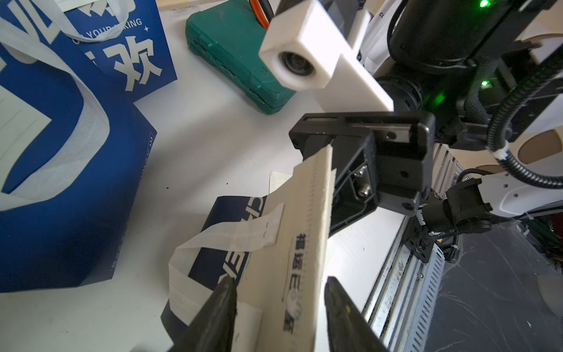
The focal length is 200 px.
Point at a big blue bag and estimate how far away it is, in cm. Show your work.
Location: (77, 137)
Edge pixels: (77, 49), (77, 285)
Size in pixels = 285 - 49 = 236 px
Physical size: about 20.4 cm
Depth = focal length * physical size / size in pixels = 200 * 20.4 / 236 = 17.3 cm
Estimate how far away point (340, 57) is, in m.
0.105
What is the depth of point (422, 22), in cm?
14.7
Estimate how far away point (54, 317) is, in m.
0.219
